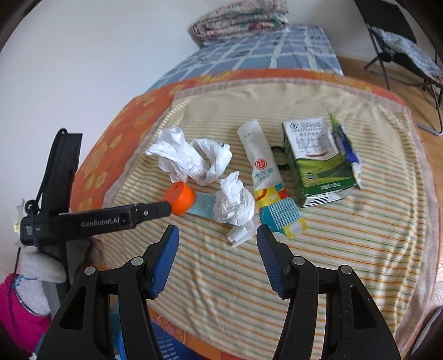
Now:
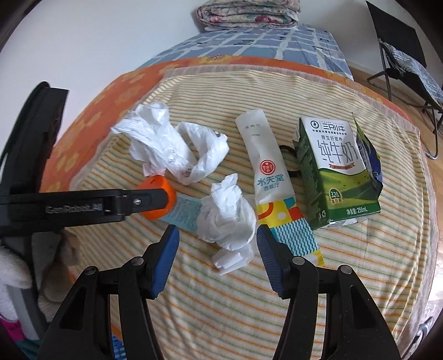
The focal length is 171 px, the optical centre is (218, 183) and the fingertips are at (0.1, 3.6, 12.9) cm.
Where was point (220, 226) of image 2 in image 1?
[229, 209]
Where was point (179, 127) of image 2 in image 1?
[193, 143]
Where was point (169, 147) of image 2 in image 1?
[187, 159]
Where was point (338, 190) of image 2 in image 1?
[314, 172]
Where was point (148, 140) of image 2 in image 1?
[172, 156]
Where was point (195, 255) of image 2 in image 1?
[213, 235]
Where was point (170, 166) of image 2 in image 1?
[190, 173]
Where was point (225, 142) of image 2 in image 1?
[228, 150]
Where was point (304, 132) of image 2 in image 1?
[285, 133]
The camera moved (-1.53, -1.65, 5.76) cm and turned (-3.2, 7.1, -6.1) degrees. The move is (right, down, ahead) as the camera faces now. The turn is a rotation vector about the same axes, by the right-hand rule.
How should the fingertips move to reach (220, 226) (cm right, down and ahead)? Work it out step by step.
Match in image 1: (229, 209)
Lens distortion: small
Without the rotation = (229, 209) rotated by (3.2, -7.1, 6.1) degrees = (206, 199)
Shift in y = 199 − 226 = -27 px
Pixels from centre = 199 − 183 = 16 px
Depth = (focal length × move down − pixels from centre × move ahead) ÷ shift = (171 × (-1.65) − 16 × 5.76) ÷ (-27) = (-282.15 − 92.16) ÷ (-27) = -374.31 ÷ (-27) = 13.9 cm
Right of the camera = (x − centre x) × depth ÷ focal length = (220 − 218) × 13.9 ÷ 171 = 0.2 cm
Down from the camera = (y − centre y) × depth ÷ focal length = (226 − 183) × 13.9 ÷ 171 = 3.5 cm
Offset = (right, down, depth) − fingertips = (0.2, 3.5, 13.9) − (0.1, 3.6, 12.9) = (0.1, -0.1, 1.0) cm
Between the fingers? maybe
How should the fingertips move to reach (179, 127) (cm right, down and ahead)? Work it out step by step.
Match in image 1: (193, 143)
Lens distortion: small
Without the rotation = (193, 143) rotated by (3.2, -7.1, 6.1) degrees = (175, 128)
Shift in x = 175 − 179 = -4 px, too small to triangulate
Estimated depth ≈ 17.7 cm
Right of the camera ≈ -4.3 cm
Down from the camera ≈ -6.2 cm
Offset = (right, down, depth) − fingertips = (-4.3, -6.2, 17.7) − (0.1, 3.6, 12.9) = (-4.4, -9.8, 4.8) cm
Between the fingers? no
